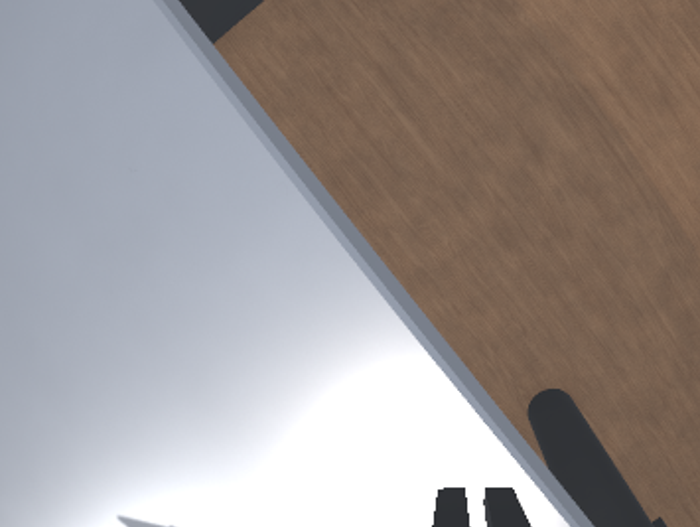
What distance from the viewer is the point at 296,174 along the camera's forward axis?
5.99 inches

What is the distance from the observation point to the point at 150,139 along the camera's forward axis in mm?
156

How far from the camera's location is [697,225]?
0.87m

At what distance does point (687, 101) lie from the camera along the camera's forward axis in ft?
2.79

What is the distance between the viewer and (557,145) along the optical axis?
0.90 m

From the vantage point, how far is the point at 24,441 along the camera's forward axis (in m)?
0.18

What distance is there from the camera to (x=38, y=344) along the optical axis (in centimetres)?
17.0
